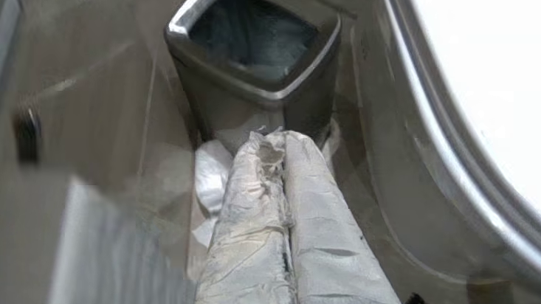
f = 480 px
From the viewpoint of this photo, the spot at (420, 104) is 47.6 cm away.
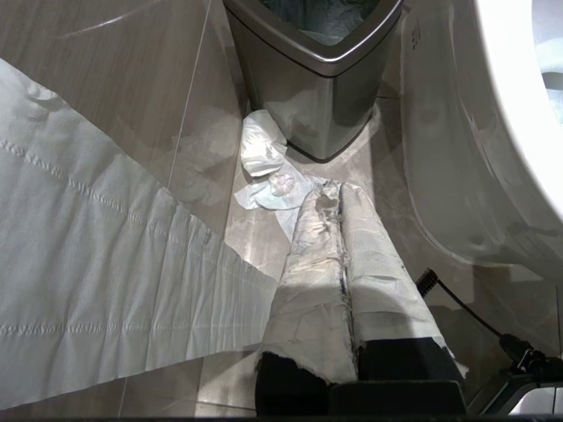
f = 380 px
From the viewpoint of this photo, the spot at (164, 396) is 50.6 cm away.
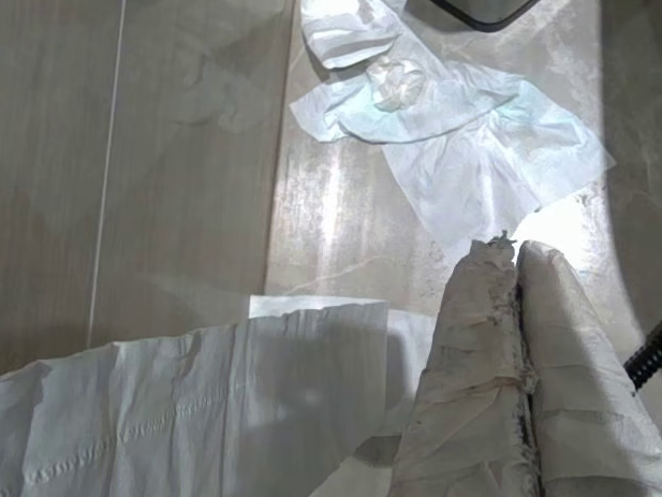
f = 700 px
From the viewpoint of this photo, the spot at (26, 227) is 30.9 cm away.
